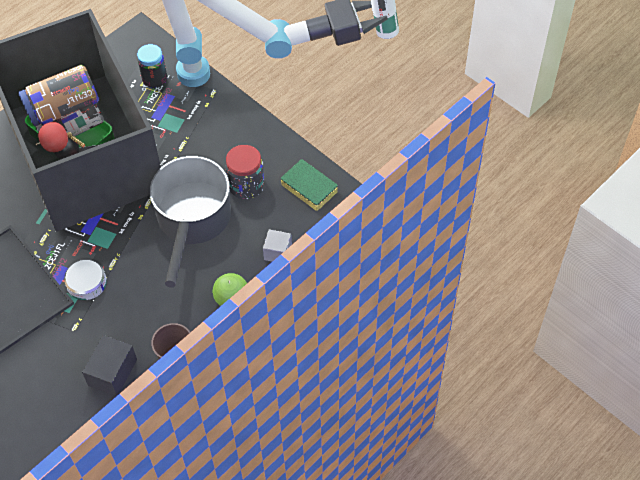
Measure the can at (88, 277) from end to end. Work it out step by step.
Real size ≈ 8.5 cm
Opposite edges: (67, 288), (103, 270)
Size in the image = √((103 − 67)² + (288 − 270)²) = 40 px
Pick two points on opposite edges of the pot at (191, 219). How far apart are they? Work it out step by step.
Real size ≈ 15.5 cm
Opposite edges: (159, 225), (230, 213)
Size in the image = √((230 − 159)² + (225 − 213)²) = 72 px
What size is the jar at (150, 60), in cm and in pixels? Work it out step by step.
Real size ≈ 10.2 cm
Opposite edges: (147, 45), (156, 87)
Size in the image = √((156 − 147)² + (87 − 45)²) = 43 px
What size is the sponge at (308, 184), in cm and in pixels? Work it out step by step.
Real size ≈ 11.6 cm
Opposite edges: (289, 170), (329, 199)
Size in the image = √((329 − 289)² + (199 − 170)²) = 49 px
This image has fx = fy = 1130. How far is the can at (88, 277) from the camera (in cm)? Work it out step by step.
Distance = focal length × real size ÷ size in the image = 1130 × 8.5 ÷ 40 = 240.1 cm
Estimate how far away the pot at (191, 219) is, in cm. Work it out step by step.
Distance = focal length × real size ÷ size in the image = 1130 × 15.5 ÷ 72 = 243.3 cm
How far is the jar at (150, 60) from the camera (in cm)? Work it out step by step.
Distance = focal length × real size ÷ size in the image = 1130 × 10.2 ÷ 43 = 268.0 cm
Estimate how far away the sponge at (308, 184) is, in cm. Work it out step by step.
Distance = focal length × real size ÷ size in the image = 1130 × 11.6 ÷ 49 = 267.5 cm
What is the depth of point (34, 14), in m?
4.094
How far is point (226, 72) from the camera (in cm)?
393.5
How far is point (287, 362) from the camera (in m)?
2.018
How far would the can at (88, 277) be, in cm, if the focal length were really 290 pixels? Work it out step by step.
Distance = focal length × real size ÷ size in the image = 290 × 8.5 ÷ 40 = 61.6 cm
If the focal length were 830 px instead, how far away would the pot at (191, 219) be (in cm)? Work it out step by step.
Distance = focal length × real size ÷ size in the image = 830 × 15.5 ÷ 72 = 178.7 cm
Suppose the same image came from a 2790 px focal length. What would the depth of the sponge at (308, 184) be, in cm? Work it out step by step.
Distance = focal length × real size ÷ size in the image = 2790 × 11.6 ÷ 49 = 660.5 cm
